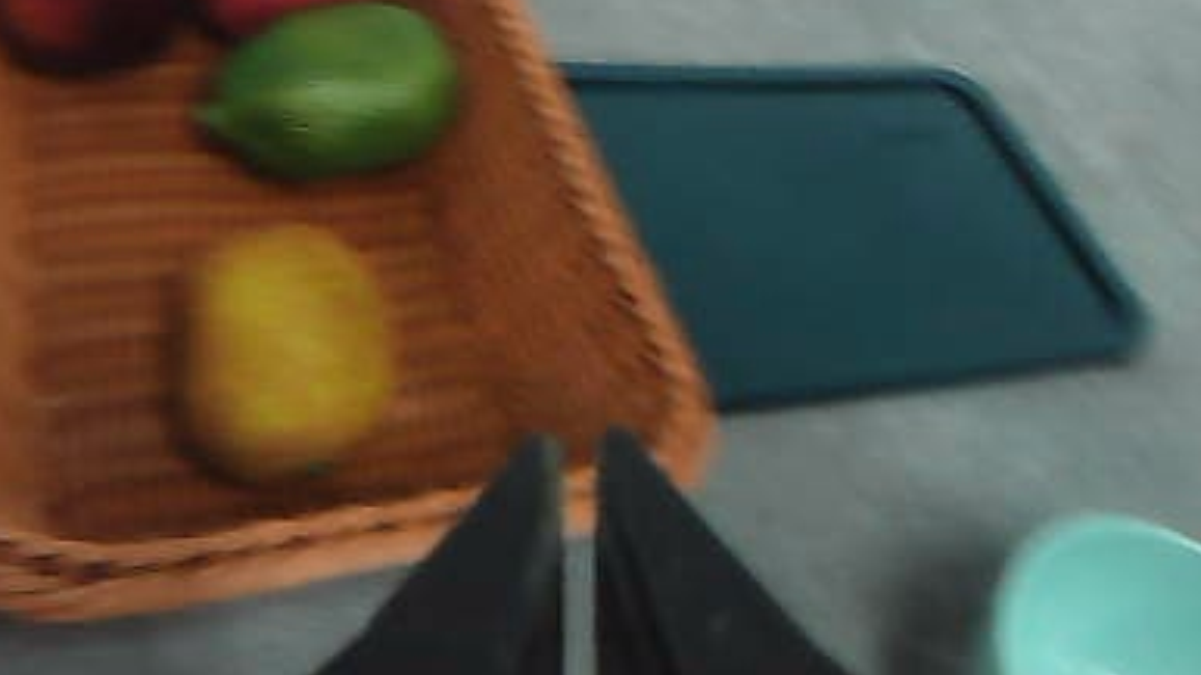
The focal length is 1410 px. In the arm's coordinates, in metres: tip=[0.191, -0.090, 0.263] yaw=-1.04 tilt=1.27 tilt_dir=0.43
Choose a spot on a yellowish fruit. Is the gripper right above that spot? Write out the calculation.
Yellowish fruit: at (281, 353)
Going straight down, the gripper lands: below the image
Offset right in the image ≈ -0.022 m
Offset up in the image ≈ 0.168 m
Image right, in the arm's axes = (cos(yaw), sin(yaw)) = (cos(-1.04), sin(-1.04)) = (0.506, -0.862)
Image up, in the arm's axes = (-sin(yaw), cos(yaw)) = (0.862, 0.506)
Move = offset right * image right + offset up * image up = -0.022 * (0.506, -0.862) + 0.168 * (0.862, 0.506) = (0.134, 0.104) m
Goal = tip + move = (0.191, -0.090) + (0.134, 0.104) = (0.325, 0.014) m
Length of the move = sqrt(0.134^2 + 0.104^2) = 0.170 m
Lined up (within 0.02 m)? 0.170 >= 0.02, so no
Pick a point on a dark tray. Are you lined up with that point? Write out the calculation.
Dark tray: at (844, 228)
Going straight down, the gripper lands: below the image
Offset right in the image ≈ 0.182 m
Offset up in the image ≈ 0.330 m
Image right, in the arm's axes = (cos(yaw), sin(yaw)) = (cos(-1.04), sin(-1.04)) = (0.506, -0.862)
Image up, in the arm's axes = (-sin(yaw), cos(yaw)) = (0.862, 0.506)
Move = offset right * image right + offset up * image up = 0.182 * (0.506, -0.862) + 0.330 * (0.862, 0.506) = (0.377, 0.010) m
Goal = tip + move = (0.191, -0.090) + (0.377, 0.010) = (0.568, -0.080) m
Length of the move = sqrt(0.377^2 + 0.010^2) = 0.377 m
Lined up (within 0.02 m)? 0.377 >= 0.02, so no
